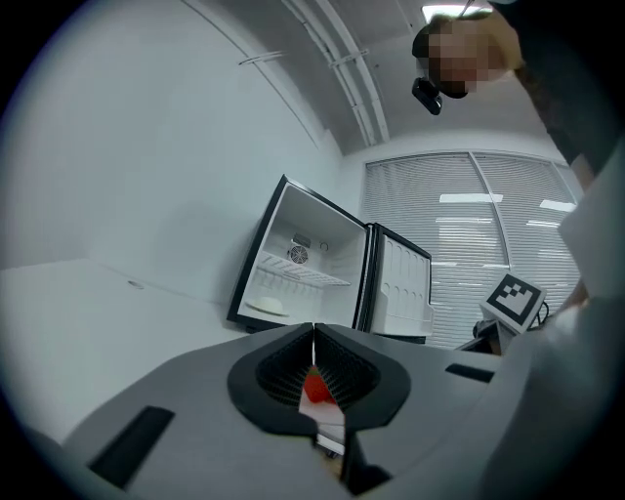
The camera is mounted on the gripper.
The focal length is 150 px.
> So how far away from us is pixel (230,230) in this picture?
It's roughly 0.616 meters from the lens.
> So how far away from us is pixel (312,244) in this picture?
It's roughly 0.709 meters from the lens.
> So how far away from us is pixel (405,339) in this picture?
It's roughly 0.485 meters from the lens.
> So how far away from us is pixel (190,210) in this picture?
It's roughly 0.475 meters from the lens.
